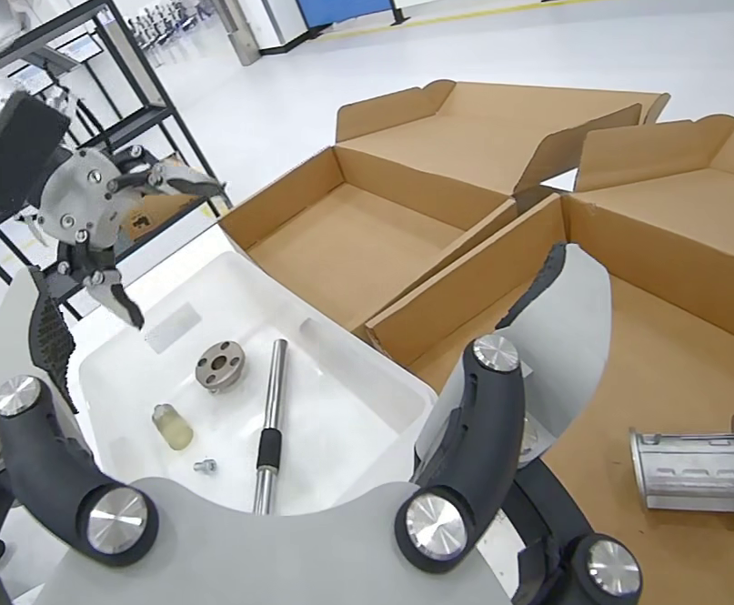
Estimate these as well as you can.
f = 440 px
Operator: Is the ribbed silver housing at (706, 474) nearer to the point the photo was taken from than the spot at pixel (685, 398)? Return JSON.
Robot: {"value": true}
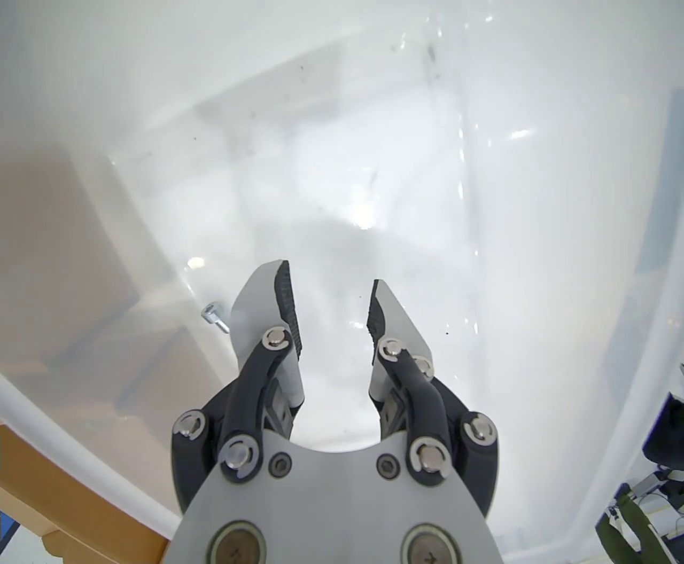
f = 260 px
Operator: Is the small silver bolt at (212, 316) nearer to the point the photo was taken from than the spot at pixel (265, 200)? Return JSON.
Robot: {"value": false}
